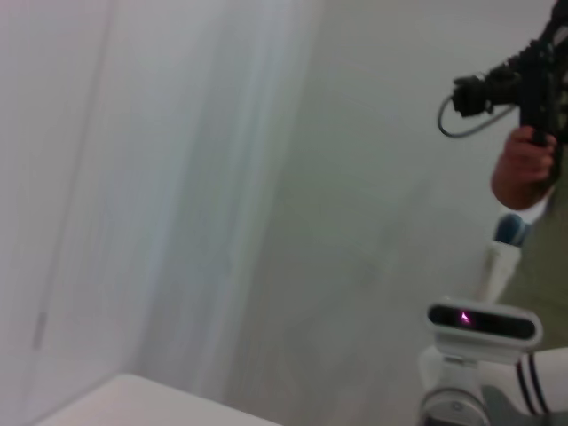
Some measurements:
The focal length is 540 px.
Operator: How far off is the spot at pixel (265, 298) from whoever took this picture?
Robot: I'd say 164.4 cm.
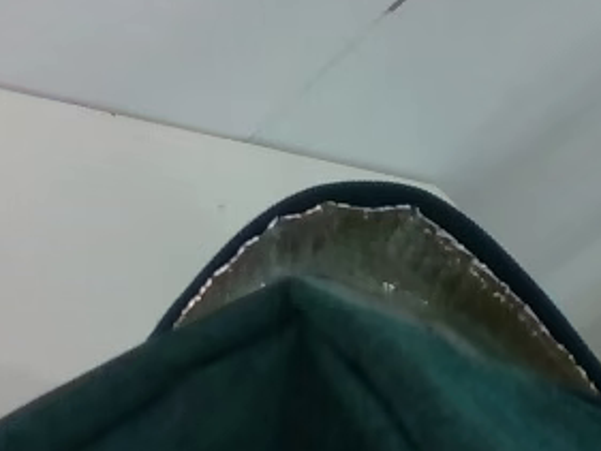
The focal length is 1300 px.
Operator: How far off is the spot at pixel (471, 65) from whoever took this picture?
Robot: I'd say 75.9 cm.
